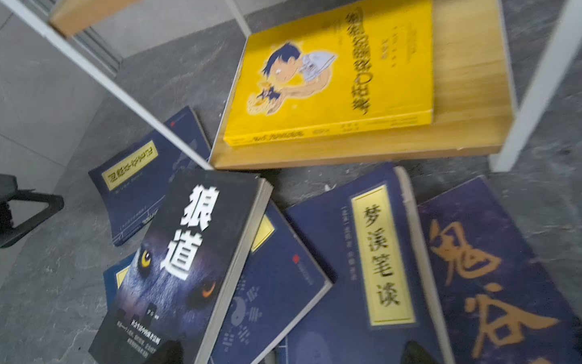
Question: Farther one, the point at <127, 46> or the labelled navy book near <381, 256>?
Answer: The point at <127, 46> is the farther one.

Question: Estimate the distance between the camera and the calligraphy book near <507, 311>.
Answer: The calligraphy book near <507, 311> sits about 166 mm away.

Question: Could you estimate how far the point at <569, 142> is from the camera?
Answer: It's 213 mm away.

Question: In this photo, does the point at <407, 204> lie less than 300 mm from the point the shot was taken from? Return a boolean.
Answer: True

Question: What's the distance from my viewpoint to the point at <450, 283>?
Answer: About 187 mm from the camera.

